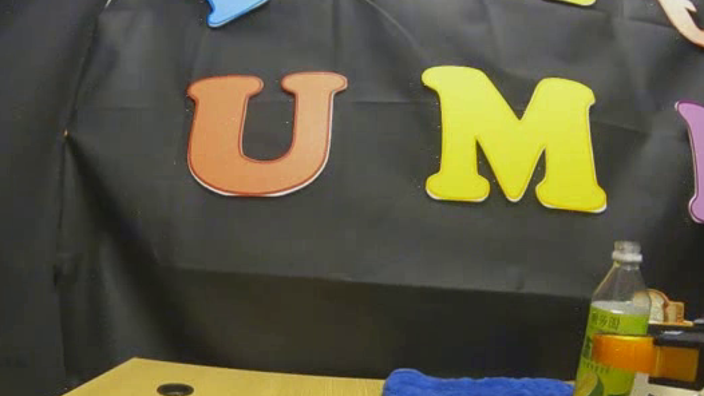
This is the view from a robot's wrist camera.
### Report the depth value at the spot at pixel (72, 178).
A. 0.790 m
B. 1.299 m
A.

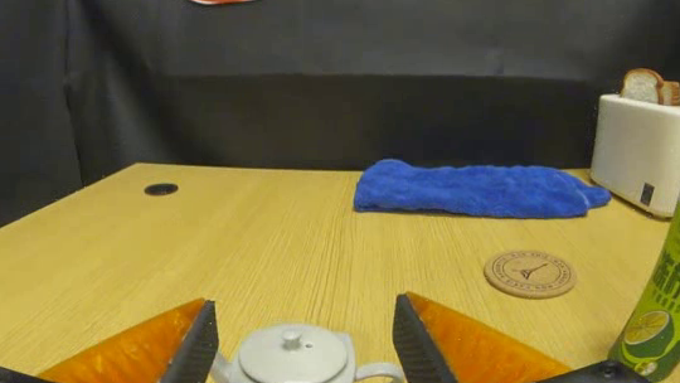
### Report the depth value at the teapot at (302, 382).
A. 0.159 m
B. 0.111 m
A.

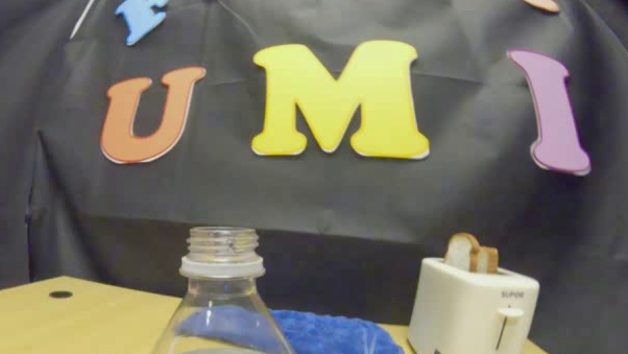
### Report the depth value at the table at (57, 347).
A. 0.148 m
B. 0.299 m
B.

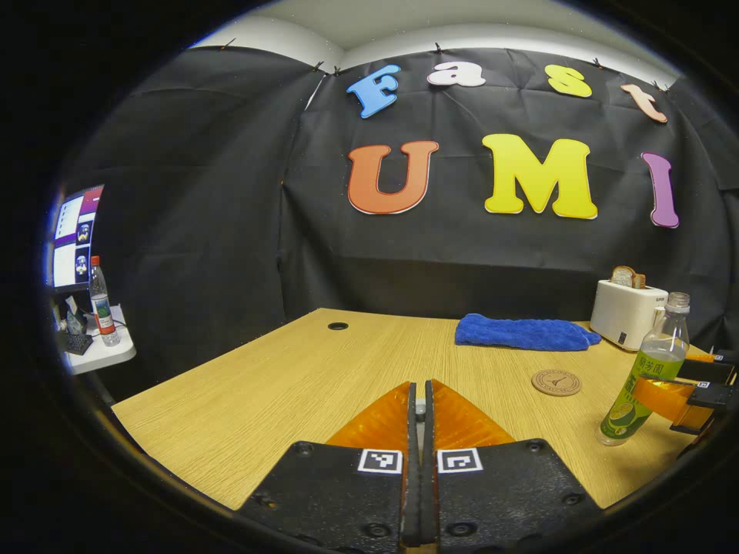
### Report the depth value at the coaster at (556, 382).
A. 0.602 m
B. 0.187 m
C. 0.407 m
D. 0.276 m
D.

